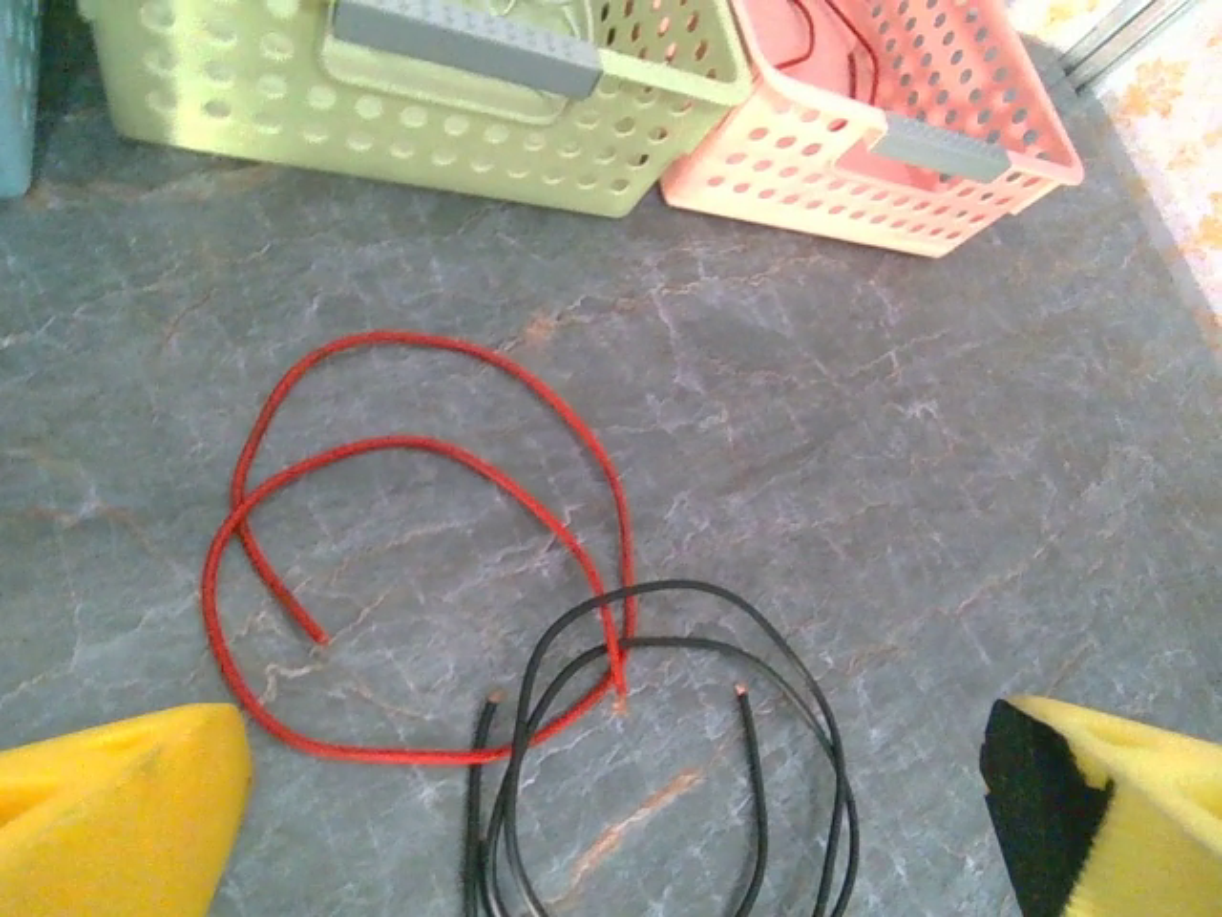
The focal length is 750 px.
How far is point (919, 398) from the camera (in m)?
0.378
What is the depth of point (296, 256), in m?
0.255
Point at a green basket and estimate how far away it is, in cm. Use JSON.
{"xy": [545, 119], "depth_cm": 25.8}
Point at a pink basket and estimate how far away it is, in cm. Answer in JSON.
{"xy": [961, 142], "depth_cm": 32.1}
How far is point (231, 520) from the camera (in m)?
0.208
